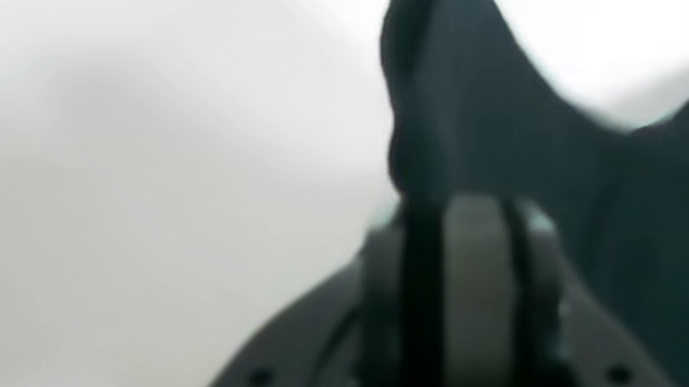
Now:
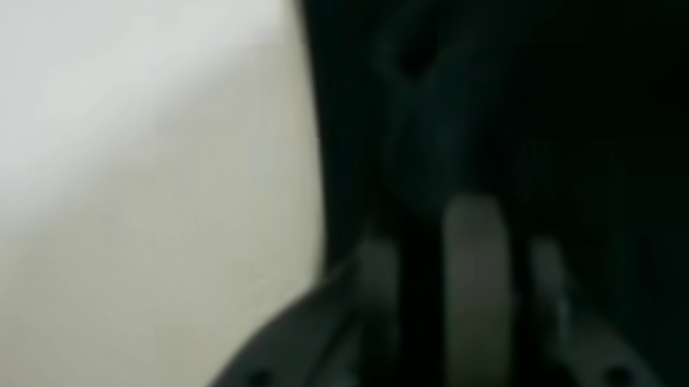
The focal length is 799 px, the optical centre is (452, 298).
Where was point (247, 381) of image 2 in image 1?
on the gripper
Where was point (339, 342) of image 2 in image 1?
on the gripper
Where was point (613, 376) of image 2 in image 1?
on the gripper
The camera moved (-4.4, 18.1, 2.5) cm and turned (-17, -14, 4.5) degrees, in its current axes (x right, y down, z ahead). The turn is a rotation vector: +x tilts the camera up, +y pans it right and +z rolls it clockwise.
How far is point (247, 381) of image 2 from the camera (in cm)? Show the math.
Same point in image 1: it moves with the camera, so can't triangulate
Depth by eye ≈ 8.9 cm
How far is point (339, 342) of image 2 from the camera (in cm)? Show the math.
Same point in image 1: it moves with the camera, so can't triangulate
Depth by eye ≈ 9.5 cm
